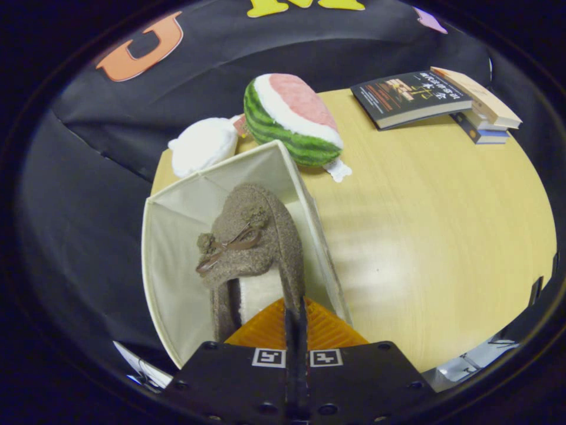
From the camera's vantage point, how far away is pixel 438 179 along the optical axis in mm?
250

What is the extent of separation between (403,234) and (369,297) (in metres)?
0.120

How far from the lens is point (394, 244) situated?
242 mm

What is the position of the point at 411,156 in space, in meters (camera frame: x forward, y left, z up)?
(0.284, -0.240, 0.126)

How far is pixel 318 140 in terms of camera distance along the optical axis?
24.9 centimetres

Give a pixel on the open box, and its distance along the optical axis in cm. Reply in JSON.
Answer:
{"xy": [171, 260], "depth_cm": 21.7}

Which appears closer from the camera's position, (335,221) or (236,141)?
(335,221)

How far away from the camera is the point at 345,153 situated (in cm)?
33.0

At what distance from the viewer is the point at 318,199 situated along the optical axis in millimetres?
311

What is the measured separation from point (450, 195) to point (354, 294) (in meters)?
0.256

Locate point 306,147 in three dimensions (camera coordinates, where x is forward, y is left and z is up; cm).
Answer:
(25.5, -3.2, 10.7)

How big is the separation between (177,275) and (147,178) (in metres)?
0.775

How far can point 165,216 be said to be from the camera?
23.1 cm

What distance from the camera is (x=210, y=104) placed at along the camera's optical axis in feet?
1.667

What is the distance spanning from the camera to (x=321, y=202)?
1.008ft

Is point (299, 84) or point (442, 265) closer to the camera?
point (442, 265)

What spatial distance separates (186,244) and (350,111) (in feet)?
1.511

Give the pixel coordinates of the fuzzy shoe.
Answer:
(253, 242)

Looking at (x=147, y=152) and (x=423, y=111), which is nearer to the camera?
(x=423, y=111)
